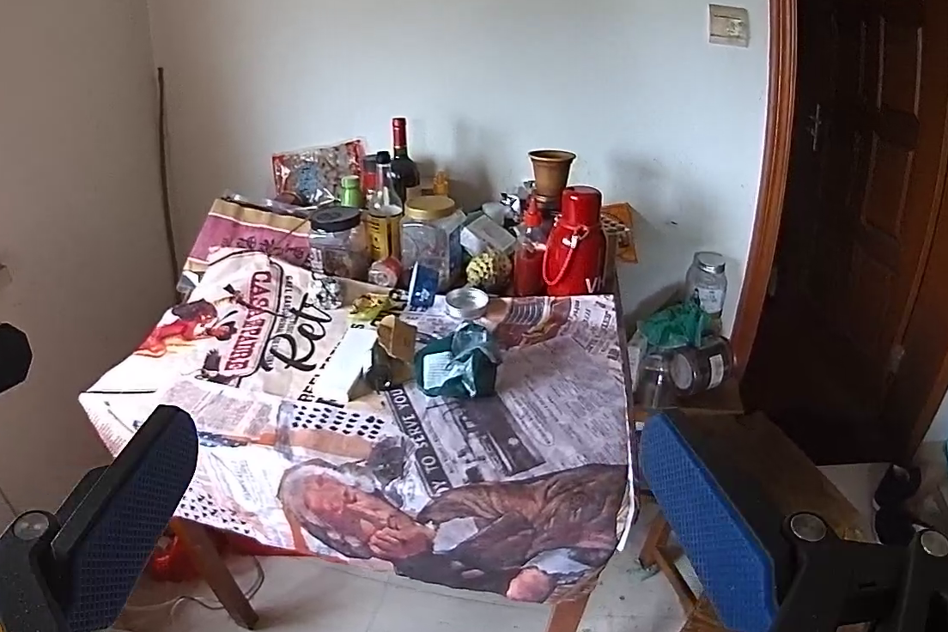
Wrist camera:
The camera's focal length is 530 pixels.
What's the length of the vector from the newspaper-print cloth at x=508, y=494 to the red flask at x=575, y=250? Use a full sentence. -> The distance separating the newspaper-print cloth at x=508, y=494 and the red flask at x=575, y=250 is roughly 0.421 m.
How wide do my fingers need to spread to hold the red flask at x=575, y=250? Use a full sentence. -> To grasp the red flask at x=575, y=250, the gripper must open about 0.096 m.
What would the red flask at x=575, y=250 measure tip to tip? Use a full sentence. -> The physical length of the red flask at x=575, y=250 comes to roughly 0.175 m.
